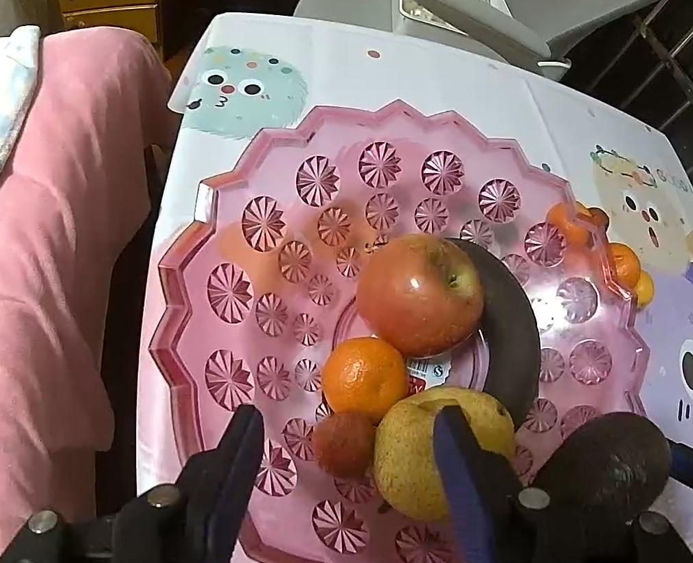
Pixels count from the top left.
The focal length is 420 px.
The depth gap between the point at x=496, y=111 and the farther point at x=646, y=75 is 28 centimeters.
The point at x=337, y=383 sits 21 centimeters from the camera.
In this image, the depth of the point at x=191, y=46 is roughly 127 centimeters.
